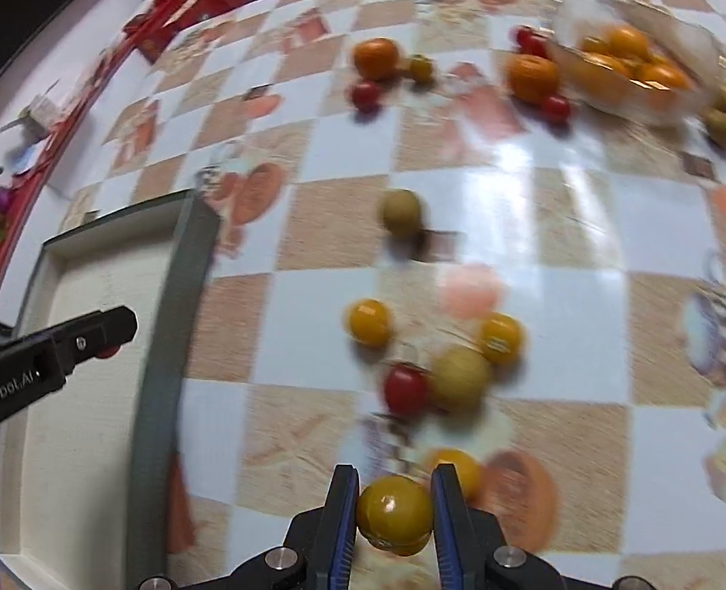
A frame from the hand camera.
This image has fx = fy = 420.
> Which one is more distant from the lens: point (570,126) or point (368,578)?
Point (570,126)
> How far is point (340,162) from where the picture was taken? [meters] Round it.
0.26m
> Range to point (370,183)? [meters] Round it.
0.25m
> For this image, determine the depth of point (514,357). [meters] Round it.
0.17m
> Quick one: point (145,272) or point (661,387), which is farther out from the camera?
Point (145,272)
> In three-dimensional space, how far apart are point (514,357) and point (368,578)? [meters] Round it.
0.12m
